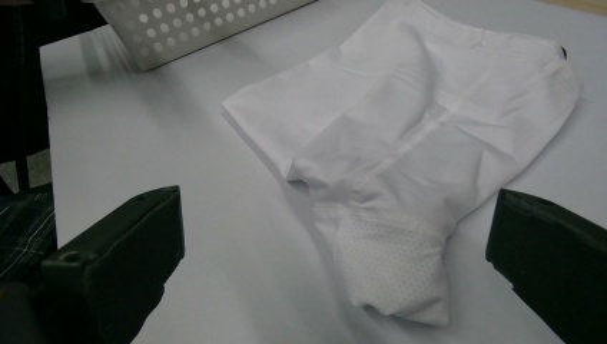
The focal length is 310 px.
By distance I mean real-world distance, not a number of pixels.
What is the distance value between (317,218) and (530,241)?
0.116 meters

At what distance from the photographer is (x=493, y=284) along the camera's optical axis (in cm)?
15.5

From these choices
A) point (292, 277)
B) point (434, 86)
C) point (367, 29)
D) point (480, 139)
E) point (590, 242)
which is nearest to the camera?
point (590, 242)

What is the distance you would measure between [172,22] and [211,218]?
0.807 feet

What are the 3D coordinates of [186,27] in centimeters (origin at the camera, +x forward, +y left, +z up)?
(34.8, 13.1, 16.2)

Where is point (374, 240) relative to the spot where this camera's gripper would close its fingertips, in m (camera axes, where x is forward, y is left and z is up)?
(0.042, -0.026, -0.027)

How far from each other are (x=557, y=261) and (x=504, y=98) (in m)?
0.186

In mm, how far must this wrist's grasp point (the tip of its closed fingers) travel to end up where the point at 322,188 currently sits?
61

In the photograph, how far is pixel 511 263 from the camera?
0.263ft

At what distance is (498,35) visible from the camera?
25.2 centimetres

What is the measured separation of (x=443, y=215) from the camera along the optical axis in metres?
0.159

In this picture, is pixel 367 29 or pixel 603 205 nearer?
pixel 603 205

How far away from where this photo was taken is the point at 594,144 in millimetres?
203

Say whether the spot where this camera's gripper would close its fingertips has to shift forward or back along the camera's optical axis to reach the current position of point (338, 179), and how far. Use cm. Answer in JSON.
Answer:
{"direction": "forward", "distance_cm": 5.6}

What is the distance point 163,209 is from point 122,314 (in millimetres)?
22

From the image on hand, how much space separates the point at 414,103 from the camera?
0.221 meters

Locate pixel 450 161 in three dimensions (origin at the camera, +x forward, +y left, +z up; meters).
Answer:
(0.188, -0.089, 0.006)

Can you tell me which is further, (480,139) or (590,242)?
(480,139)

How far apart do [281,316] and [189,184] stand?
121mm

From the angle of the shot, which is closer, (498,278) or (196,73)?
(498,278)

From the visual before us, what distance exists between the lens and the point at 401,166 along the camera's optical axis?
18.1 centimetres

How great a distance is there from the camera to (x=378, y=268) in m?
0.147

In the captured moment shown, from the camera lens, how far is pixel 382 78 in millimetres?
248

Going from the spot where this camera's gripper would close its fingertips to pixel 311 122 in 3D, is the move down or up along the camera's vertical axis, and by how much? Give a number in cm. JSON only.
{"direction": "up", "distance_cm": 4.6}

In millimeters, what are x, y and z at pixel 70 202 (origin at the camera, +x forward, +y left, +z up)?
(236, 177, -24)

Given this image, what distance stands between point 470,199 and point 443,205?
0.028 m

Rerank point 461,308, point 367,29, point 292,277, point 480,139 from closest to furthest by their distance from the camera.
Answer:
point 461,308 → point 292,277 → point 480,139 → point 367,29
